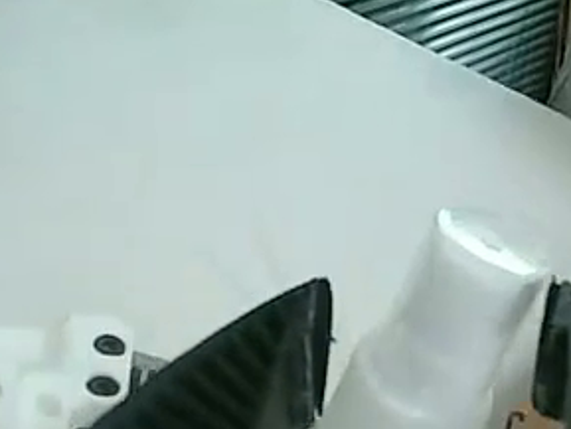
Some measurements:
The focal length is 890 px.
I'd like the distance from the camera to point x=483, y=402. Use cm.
I'd say 13.3 cm.

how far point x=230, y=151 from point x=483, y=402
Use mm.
Roughly 391 mm.

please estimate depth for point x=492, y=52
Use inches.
Approximately 48.8 in.

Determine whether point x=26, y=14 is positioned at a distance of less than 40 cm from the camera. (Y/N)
N

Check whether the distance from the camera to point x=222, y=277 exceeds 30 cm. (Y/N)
Y

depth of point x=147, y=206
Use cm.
The depth is 47.4 cm.

